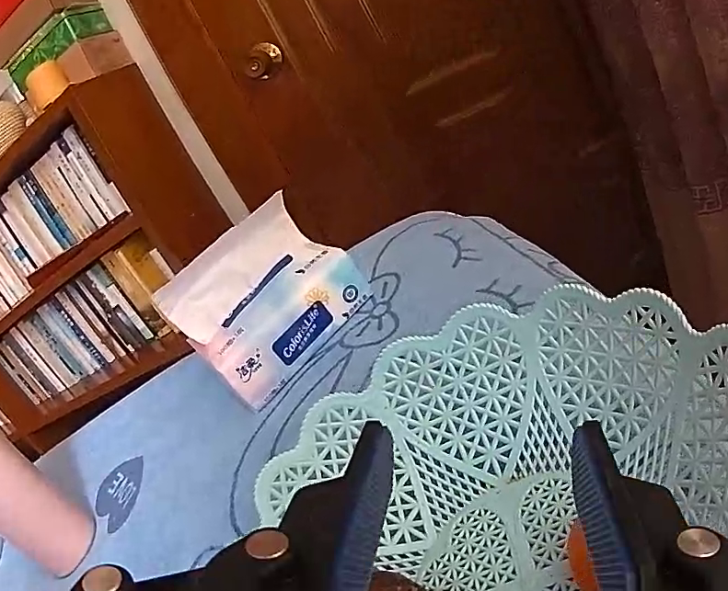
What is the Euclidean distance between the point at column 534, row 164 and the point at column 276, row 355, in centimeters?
86 centimeters.
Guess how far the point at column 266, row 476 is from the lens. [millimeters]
238 millimeters.
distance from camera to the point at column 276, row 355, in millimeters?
391 millimeters.
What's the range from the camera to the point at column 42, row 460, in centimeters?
53 centimeters.
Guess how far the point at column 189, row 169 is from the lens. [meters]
1.14 meters.
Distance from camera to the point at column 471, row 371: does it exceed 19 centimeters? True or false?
True.
